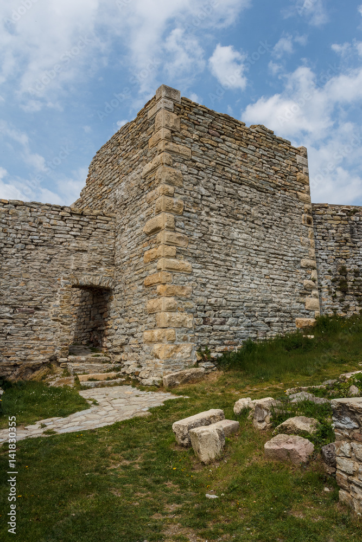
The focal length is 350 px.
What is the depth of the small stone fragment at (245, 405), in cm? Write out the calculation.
Edge pixels: (233, 410), (253, 401)
True size ≈ 27.9 cm
Size in pixels = sqrt((253 - 233)^2 + (410 - 401)^2) = 22 px
Distance from the camera = focal length * true size / size in pixels = 350 * 27.9 / 22 = 443.9 cm
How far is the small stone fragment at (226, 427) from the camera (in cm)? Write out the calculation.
Edge pixels: (215, 424), (239, 424)
True size ≈ 26.0 cm
Size in pixels = 239 - 215 = 24 px
Distance from the camera = focal length * true size / size in pixels = 350 * 26.0 / 24 = 379.2 cm
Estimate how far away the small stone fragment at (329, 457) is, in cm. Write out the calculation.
Edge pixels: (330, 443), (332, 475)
True size ≈ 26.1 cm
Size in pixels = sqrt((332 - 330)^2 + (475 - 443)^2) = 32 px
Distance from the camera = focal length * true size / size in pixels = 350 * 26.1 / 32 = 285.5 cm
